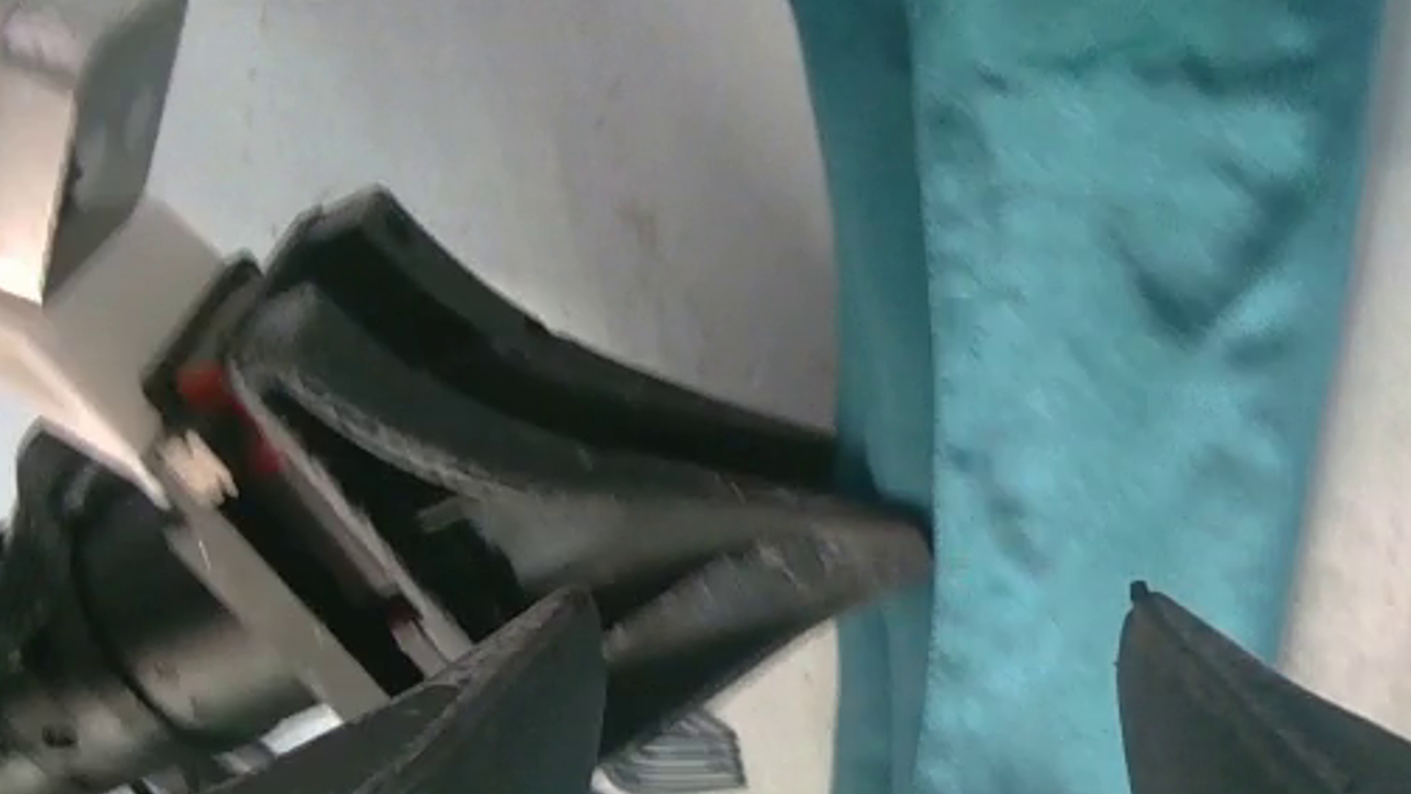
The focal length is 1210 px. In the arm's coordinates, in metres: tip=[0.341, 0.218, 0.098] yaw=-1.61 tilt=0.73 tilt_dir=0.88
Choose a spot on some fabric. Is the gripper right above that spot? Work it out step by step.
Fabric: pixel (1087, 49)
Going straight down, the gripper lands at: (1112, 408)
Gap right in the image ≈ -0.008 m
Gap up in the image ≈ 0.058 m
Image right, in the arm's axes = (cos(yaw), sin(yaw)) = (cos(-1.61), sin(-1.61)) = (-0.039, -0.999)
Image up, in the arm's axes = (-sin(yaw), cos(yaw)) = (0.999, -0.039)
Move = gap right × image right + gap up × image up = -0.008 × (-0.039, -0.999) + 0.058 × (0.999, -0.039) = (0.058, 0.006) m
Target = tip + move = (0.341, 0.218) + (0.058, 0.006) = (0.399, 0.224) m
Distance to move = √(0.058² + 0.006²) = 0.058 m
Lined up (within 0.02 m)? 0.058 ≥ 0.02, so no
